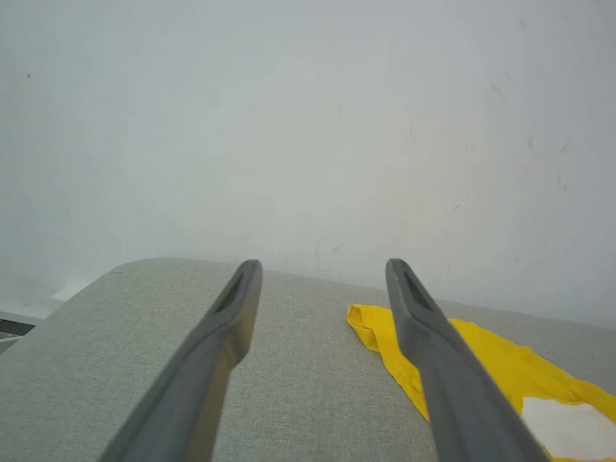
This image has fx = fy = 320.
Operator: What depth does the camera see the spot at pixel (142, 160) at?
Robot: 576 mm
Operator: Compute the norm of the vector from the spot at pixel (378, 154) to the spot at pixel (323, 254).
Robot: 219 mm
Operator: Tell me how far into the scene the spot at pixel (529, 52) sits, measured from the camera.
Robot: 439 mm
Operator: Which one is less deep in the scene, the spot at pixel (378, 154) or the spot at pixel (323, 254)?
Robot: the spot at pixel (378, 154)
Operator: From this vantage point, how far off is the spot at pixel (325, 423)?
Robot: 253 mm
